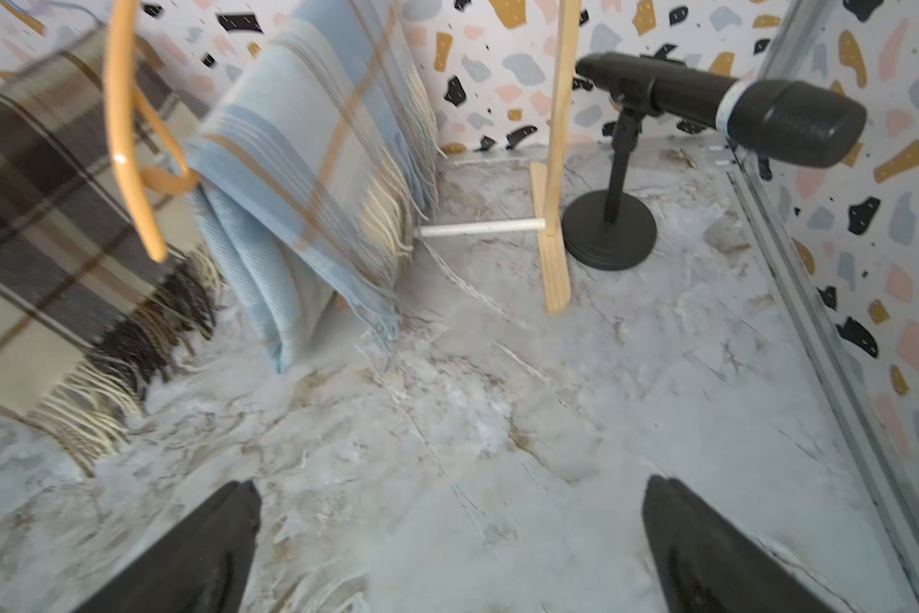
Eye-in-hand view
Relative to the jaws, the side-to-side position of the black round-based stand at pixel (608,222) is 0.178 m right.
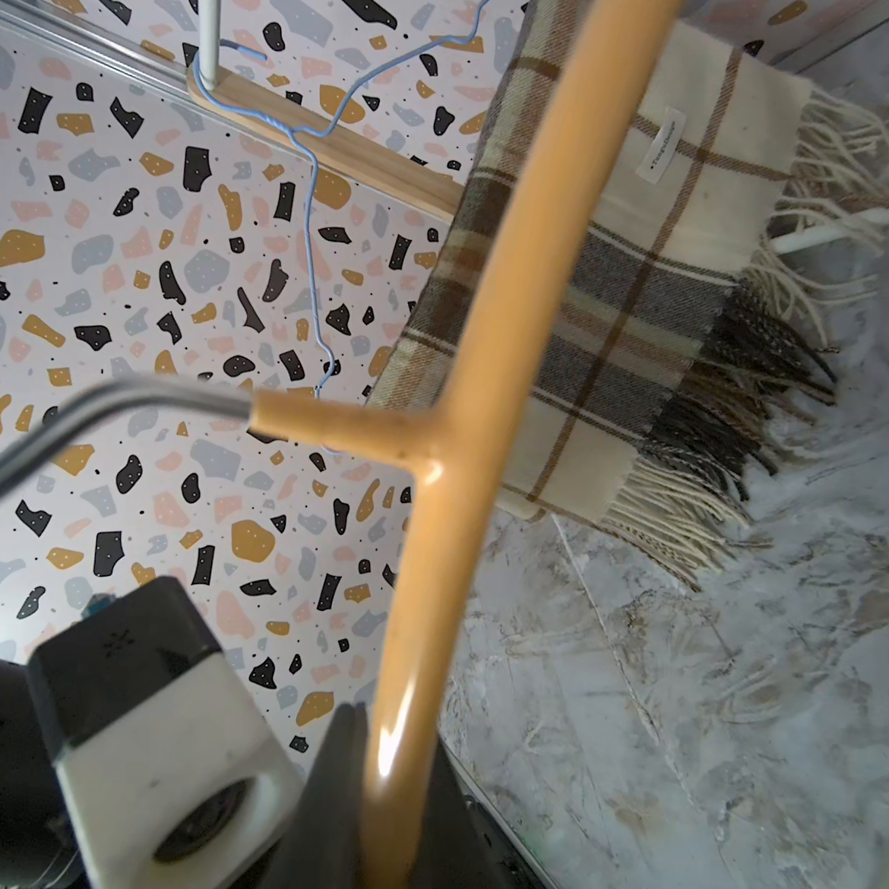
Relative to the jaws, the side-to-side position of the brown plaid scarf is 0.232 m right.
